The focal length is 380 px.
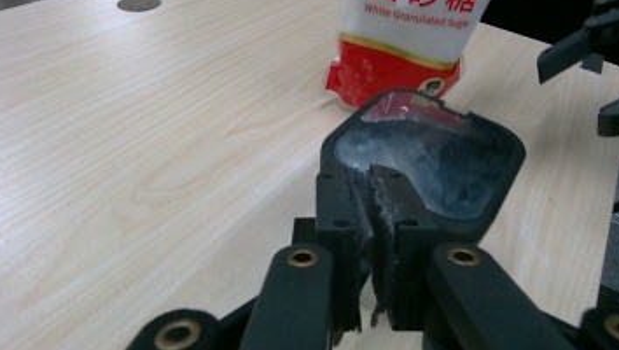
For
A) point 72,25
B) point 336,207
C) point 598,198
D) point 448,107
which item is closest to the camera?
point 336,207

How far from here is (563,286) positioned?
8.43 inches

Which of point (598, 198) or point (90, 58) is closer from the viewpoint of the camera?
point (598, 198)

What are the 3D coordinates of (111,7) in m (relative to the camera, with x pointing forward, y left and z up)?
(0.436, 0.224, 0.189)

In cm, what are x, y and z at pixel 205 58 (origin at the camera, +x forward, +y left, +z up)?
(36.9, 10.0, 11.2)

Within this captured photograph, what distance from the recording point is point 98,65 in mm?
351

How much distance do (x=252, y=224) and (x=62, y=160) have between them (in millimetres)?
143

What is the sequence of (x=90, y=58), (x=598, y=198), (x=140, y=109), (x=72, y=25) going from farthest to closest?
1. (x=72, y=25)
2. (x=90, y=58)
3. (x=140, y=109)
4. (x=598, y=198)

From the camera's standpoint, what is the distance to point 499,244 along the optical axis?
0.233 meters

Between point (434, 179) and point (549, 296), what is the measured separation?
0.437ft

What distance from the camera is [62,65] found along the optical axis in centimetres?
34.7

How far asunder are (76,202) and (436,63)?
257mm

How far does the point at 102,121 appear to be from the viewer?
0.296m

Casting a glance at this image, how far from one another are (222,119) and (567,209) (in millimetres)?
262

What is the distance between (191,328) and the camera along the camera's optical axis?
0.195ft

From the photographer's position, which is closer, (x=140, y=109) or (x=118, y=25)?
(x=140, y=109)

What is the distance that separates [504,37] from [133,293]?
18.32 inches

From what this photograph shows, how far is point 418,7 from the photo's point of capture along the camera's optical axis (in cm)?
24.5

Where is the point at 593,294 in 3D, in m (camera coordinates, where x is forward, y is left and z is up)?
(0.211, -0.165, -0.070)

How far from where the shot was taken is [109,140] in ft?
0.925

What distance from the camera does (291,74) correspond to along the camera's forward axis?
35.6 cm

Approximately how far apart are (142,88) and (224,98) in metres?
0.071

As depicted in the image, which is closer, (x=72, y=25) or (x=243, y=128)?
(x=243, y=128)
